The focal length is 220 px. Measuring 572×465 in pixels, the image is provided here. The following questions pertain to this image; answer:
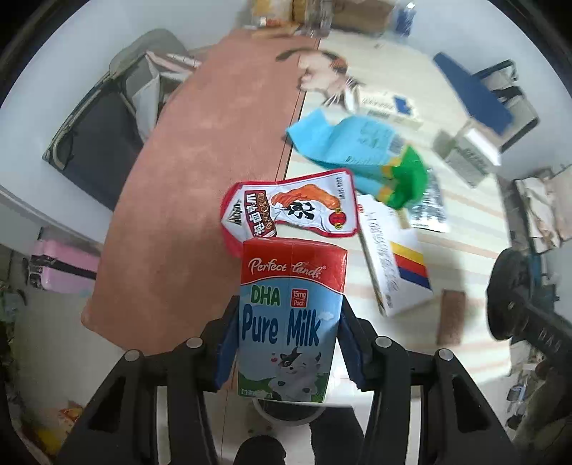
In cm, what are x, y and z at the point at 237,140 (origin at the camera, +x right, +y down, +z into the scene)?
(-8.5, -18.5, 36.2)

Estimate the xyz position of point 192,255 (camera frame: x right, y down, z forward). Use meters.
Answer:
(-0.137, 0.019, 0.306)

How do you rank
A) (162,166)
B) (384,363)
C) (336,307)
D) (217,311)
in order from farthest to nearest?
1. (162,166)
2. (217,311)
3. (336,307)
4. (384,363)

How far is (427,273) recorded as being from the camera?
0.291m

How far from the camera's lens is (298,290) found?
9.5cm

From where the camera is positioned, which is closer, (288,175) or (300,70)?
(288,175)

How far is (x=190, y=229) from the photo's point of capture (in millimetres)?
317

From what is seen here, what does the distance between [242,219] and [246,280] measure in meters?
0.221

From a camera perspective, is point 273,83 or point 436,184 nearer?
point 436,184

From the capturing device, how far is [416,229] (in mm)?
308

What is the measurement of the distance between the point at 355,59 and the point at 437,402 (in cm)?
73.7

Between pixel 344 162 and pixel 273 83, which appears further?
pixel 273 83

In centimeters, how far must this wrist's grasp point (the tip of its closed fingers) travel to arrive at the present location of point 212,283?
19.5

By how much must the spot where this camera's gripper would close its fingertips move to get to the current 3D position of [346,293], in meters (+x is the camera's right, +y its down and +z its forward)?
(0.086, 0.035, 0.159)

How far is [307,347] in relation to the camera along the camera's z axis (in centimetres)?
9.2

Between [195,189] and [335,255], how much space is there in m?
0.310

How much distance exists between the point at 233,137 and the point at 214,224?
17.3cm

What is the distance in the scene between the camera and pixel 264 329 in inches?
3.72

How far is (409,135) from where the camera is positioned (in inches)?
14.38

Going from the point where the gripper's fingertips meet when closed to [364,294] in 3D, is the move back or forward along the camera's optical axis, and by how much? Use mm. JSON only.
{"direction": "forward", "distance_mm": 158}

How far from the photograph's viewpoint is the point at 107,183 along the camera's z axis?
0.717 m

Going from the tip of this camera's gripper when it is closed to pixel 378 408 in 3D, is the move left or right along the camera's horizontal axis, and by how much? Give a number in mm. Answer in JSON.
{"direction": "right", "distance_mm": 28}

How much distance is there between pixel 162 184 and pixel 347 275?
1.139 ft

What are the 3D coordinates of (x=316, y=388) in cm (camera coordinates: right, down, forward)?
(1.6, 7.2, 9.0)

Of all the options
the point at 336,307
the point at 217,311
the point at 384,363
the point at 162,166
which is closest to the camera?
the point at 384,363

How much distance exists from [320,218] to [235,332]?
0.241 meters

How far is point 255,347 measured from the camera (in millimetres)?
94
